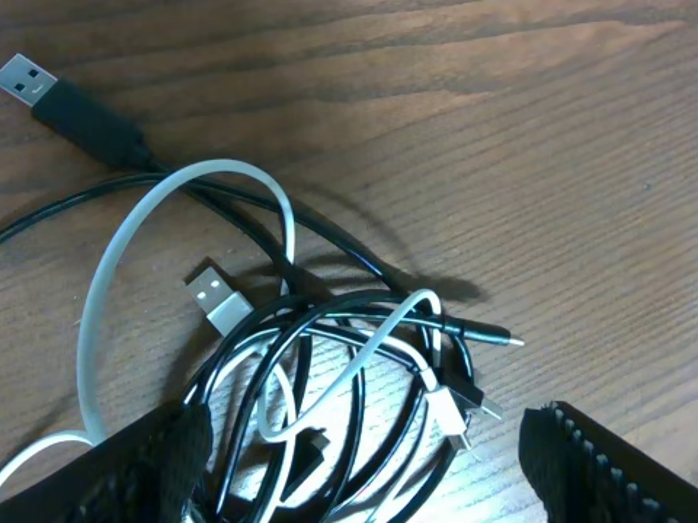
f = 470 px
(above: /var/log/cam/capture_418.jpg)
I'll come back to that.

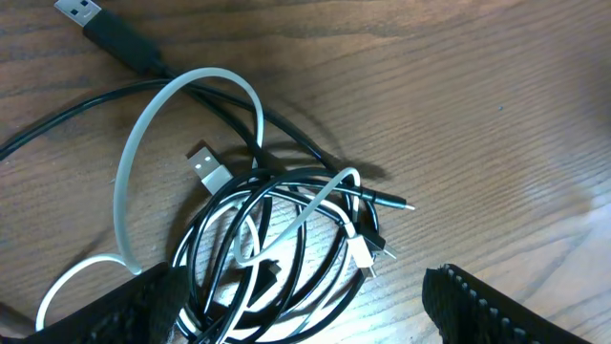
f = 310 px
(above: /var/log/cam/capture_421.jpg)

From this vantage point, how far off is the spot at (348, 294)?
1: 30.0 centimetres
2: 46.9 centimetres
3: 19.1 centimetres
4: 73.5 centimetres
3: 19.1 centimetres
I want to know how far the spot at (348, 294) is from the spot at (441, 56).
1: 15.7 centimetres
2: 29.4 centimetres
1: 15.7 centimetres
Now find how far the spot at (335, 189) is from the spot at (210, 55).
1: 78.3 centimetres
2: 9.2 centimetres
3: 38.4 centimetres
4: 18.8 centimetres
2: 9.2 centimetres
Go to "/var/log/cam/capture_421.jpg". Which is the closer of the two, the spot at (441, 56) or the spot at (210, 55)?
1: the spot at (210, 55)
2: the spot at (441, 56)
1: the spot at (210, 55)
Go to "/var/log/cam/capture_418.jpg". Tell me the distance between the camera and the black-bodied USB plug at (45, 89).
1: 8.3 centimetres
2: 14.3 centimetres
2: 14.3 centimetres
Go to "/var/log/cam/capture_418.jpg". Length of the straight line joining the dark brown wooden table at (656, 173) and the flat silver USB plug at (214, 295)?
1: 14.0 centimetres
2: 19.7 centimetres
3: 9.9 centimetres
2: 19.7 centimetres
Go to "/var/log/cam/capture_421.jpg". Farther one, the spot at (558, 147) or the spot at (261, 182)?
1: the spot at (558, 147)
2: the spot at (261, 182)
1: the spot at (558, 147)
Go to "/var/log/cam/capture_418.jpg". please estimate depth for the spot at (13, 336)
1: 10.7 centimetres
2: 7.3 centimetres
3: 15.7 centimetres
3: 15.7 centimetres
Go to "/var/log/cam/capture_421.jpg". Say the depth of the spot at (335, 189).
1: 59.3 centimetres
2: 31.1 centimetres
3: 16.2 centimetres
3: 16.2 centimetres
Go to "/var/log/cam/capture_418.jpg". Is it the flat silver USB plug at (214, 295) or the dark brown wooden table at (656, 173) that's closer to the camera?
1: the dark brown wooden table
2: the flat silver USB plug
2: the flat silver USB plug
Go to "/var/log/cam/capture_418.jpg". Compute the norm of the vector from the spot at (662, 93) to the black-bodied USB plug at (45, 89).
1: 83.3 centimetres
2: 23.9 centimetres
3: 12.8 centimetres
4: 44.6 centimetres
2: 23.9 centimetres
